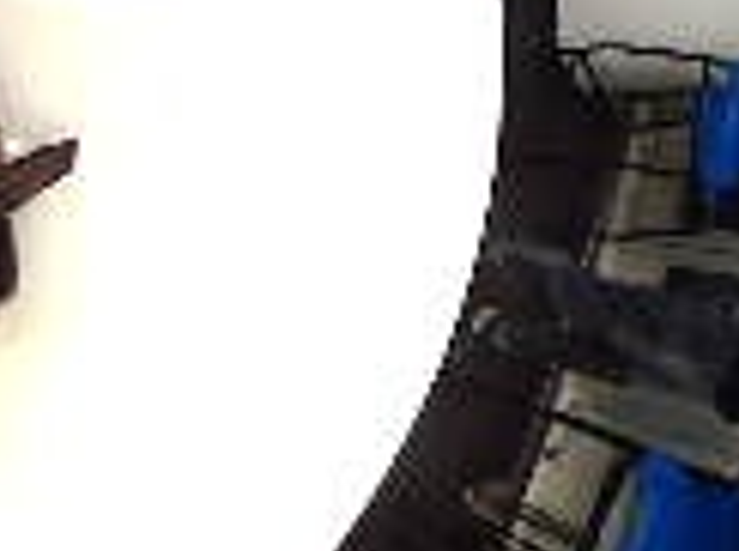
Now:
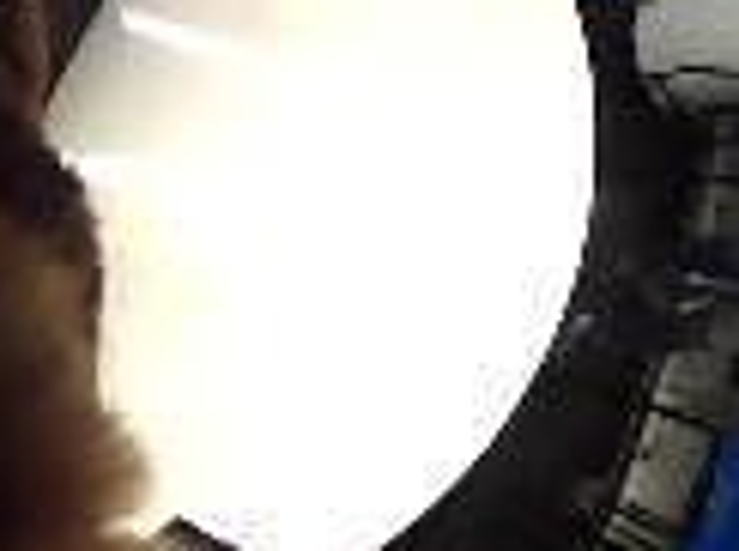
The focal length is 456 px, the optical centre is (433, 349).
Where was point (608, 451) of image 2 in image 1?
[510, 453]
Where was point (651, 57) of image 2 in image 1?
[574, 30]
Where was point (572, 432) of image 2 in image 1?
[471, 438]
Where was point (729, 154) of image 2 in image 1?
[650, 141]
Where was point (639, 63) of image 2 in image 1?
[560, 35]
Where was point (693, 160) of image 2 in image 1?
[610, 145]
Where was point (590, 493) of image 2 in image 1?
[492, 498]
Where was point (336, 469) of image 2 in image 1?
out of view
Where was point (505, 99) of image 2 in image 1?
[353, 23]
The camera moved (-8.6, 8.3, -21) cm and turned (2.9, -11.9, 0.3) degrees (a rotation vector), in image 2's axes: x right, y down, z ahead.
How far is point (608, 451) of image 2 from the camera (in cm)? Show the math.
In image 1: (510, 453)
Lens distortion: too large to triangulate
Estimated depth ≈ 225.1 cm
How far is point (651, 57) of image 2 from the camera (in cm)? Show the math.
In image 1: (574, 30)
Lens distortion: too large to triangulate
Estimated depth ≈ 175.1 cm
